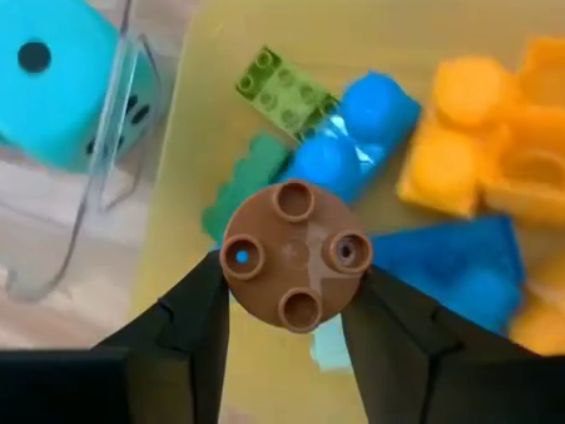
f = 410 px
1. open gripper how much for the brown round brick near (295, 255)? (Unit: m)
0.031 m
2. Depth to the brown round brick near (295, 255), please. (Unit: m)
0.089 m
